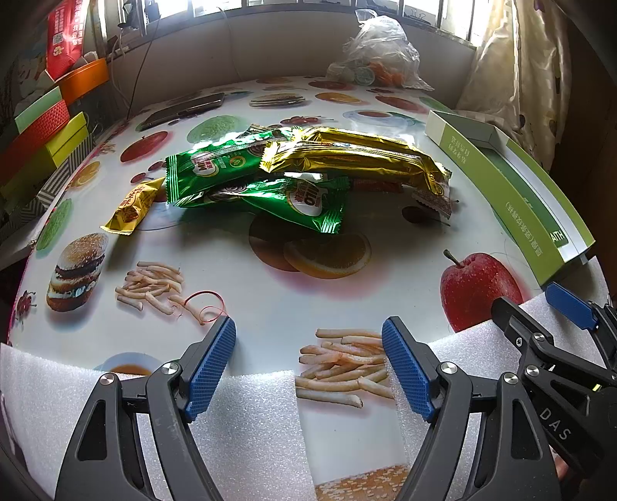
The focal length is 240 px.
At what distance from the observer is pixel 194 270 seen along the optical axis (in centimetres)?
14.1

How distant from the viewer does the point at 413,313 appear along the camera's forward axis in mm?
126

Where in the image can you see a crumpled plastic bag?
[380,54]

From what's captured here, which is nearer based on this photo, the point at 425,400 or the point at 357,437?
the point at 425,400

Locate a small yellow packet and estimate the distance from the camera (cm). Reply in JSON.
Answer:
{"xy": [133, 206], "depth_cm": 15.3}

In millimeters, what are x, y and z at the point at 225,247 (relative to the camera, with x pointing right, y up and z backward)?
(-54, 7, -151)

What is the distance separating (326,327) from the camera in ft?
0.400

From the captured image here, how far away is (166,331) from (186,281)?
3.4 centimetres

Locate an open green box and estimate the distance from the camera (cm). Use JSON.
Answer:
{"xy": [501, 185], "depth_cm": 16.2}

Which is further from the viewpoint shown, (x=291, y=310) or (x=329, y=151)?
(x=329, y=151)

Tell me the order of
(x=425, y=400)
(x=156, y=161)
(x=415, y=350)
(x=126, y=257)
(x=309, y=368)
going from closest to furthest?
(x=425, y=400), (x=415, y=350), (x=309, y=368), (x=126, y=257), (x=156, y=161)

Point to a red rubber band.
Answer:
(203, 306)

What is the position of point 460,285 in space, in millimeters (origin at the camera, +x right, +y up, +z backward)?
(103, -18, -134)

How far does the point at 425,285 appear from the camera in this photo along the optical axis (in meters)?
0.135

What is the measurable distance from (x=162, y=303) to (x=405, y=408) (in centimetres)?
15.1

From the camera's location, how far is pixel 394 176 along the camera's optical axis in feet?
0.508

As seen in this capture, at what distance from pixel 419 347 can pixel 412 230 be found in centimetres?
10.1

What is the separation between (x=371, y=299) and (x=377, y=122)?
0.259m

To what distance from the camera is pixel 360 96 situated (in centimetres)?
35.4

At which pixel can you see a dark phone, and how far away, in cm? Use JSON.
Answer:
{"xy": [185, 110], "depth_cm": 31.7}

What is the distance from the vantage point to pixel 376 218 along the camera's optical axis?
0.545ft

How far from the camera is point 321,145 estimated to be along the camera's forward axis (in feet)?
0.501
